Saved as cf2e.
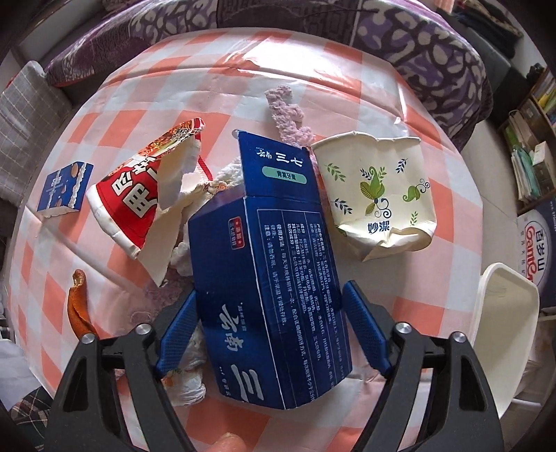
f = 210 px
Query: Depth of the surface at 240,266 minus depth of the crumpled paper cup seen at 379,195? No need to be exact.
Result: My estimate is -3 cm.
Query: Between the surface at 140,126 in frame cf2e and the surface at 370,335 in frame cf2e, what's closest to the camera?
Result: The surface at 370,335 in frame cf2e is closest.
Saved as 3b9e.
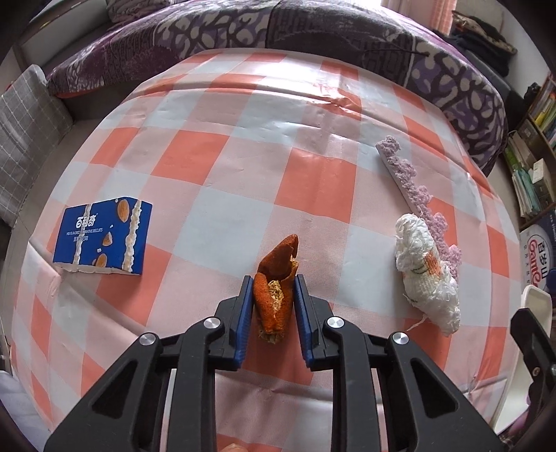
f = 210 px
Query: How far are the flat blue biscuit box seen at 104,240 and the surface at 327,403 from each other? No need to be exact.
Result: Estimated: 19 cm.
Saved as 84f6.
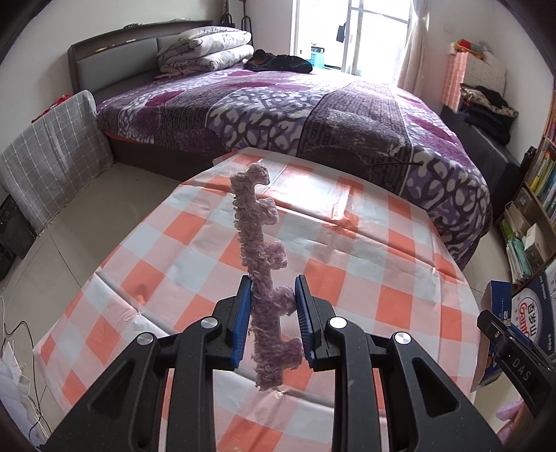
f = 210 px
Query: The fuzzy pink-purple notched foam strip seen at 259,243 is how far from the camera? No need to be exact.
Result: Looks like 13 cm.
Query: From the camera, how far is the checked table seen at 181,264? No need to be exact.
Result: Depth: 28 cm.
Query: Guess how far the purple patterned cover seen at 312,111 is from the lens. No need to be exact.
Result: 47 cm or so.
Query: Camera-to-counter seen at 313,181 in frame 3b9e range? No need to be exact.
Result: Estimated at 16 cm.
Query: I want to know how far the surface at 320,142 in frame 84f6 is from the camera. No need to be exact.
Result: It's 45 cm away.
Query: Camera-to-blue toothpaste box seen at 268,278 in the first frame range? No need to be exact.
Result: About 9 cm.
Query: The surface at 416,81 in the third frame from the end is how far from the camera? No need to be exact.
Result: Somewhere near 24 cm.
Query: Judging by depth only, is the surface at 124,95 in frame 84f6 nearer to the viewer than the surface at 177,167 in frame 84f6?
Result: Nope.
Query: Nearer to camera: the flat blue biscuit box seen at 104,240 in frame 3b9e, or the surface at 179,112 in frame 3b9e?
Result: The flat blue biscuit box seen at 104,240 in frame 3b9e sits closer.
